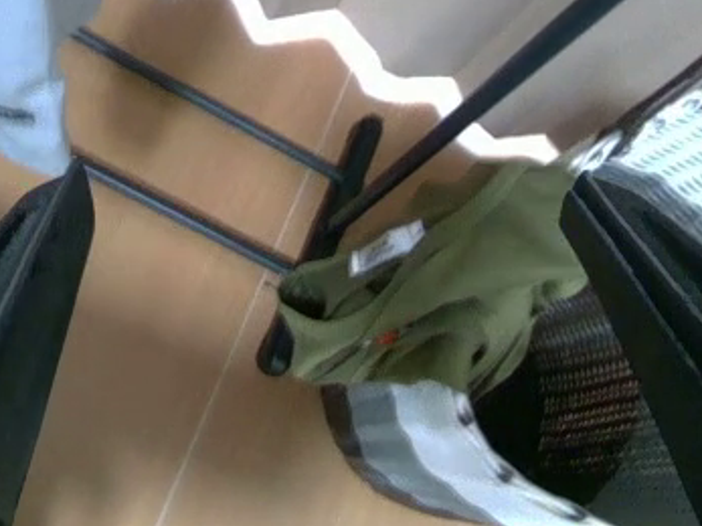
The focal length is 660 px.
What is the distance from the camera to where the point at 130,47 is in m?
0.83

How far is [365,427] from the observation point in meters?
0.63

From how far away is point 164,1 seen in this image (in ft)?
2.81

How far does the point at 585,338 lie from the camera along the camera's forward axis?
89.6 cm

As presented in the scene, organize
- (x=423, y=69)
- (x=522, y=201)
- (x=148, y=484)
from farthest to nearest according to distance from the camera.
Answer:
1. (x=423, y=69)
2. (x=148, y=484)
3. (x=522, y=201)

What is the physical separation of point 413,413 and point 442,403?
0.06 meters

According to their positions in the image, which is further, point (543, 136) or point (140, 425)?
point (543, 136)

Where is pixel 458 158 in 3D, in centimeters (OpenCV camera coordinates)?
(15.8, -15.7, 101.0)

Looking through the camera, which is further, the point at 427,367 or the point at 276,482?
the point at 276,482

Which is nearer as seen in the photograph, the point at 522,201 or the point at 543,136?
the point at 522,201

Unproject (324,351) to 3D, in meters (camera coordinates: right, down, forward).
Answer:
(-0.020, 0.062, 0.473)

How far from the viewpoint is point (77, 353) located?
709mm

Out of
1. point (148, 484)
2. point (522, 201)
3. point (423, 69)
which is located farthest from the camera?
point (423, 69)

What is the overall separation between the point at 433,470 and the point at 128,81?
1.941 ft

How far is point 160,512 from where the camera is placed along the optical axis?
0.70 m

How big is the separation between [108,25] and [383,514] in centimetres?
70.4

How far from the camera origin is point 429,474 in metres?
0.52

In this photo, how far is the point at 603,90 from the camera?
94.3 centimetres

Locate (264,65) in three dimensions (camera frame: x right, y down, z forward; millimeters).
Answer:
(-122, -274, 899)

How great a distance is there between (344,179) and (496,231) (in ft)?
1.70

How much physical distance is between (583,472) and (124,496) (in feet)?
1.69

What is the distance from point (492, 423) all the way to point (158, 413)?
17.08 inches

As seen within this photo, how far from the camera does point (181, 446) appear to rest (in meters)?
0.73
